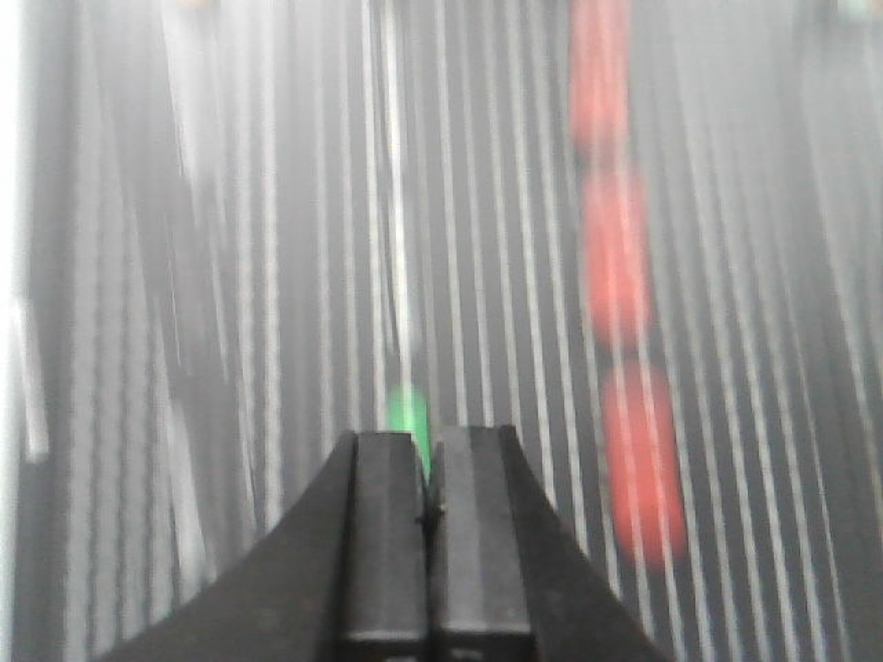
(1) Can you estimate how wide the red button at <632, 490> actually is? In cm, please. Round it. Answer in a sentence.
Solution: The real width of the red button at <632, 490> is roughly 4 cm.
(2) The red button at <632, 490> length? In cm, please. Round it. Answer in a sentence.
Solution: In real life, the red button at <632, 490> is about 11 cm long.
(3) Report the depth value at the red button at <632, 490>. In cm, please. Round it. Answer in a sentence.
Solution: From the look of it, the red button at <632, 490> is 38 cm from the camera.
